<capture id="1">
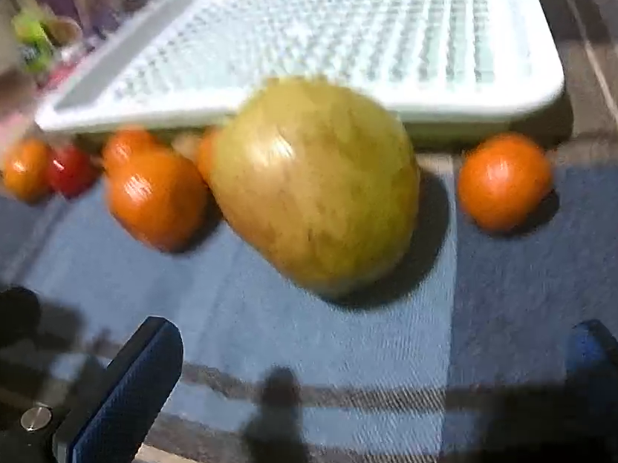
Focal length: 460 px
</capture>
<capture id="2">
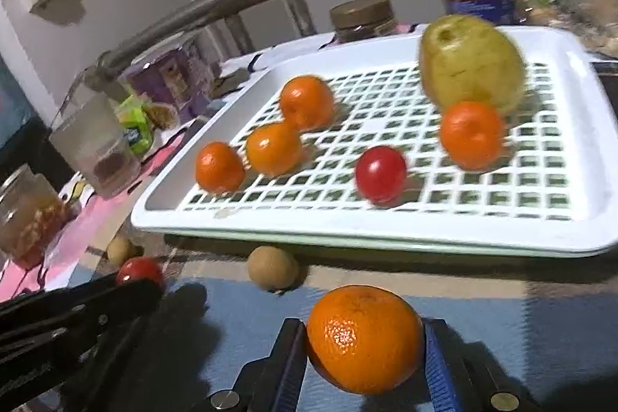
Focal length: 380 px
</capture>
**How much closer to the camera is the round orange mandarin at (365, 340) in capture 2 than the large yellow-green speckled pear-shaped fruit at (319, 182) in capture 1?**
2.2 cm.

